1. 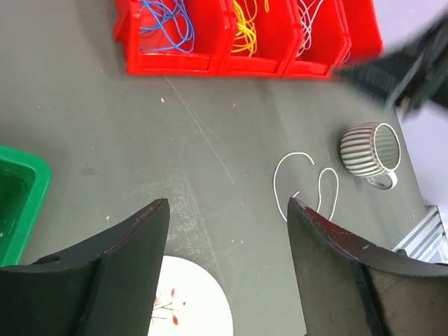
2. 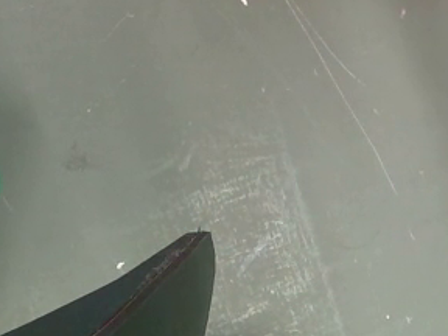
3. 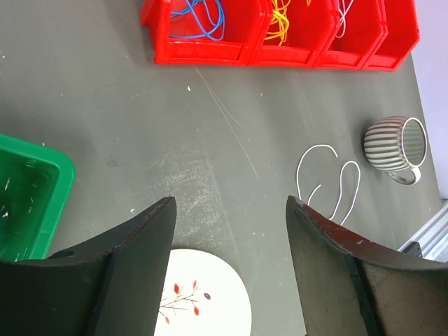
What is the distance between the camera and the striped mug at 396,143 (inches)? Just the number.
17.9
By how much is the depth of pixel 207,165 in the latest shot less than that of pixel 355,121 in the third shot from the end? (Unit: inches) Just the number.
10.0
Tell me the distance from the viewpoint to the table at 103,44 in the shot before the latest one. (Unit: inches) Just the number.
12.6
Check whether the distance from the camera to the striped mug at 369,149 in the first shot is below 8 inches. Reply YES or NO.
NO.
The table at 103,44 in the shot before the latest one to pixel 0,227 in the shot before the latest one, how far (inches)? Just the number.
4.0
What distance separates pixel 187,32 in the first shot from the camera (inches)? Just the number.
15.4
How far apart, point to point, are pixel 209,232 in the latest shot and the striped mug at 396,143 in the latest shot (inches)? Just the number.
13.7
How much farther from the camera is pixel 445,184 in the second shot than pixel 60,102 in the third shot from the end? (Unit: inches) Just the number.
3.3
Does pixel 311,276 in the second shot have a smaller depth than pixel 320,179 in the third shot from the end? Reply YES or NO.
YES.
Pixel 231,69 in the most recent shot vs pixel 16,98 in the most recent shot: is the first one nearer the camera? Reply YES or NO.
NO.
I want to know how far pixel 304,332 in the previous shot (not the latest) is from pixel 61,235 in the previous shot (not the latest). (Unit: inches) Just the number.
5.7
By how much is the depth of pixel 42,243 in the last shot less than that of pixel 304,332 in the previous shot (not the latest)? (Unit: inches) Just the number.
5.8
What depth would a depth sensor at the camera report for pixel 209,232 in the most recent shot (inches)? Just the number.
13.6
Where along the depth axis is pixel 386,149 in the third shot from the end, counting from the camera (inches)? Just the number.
21.3
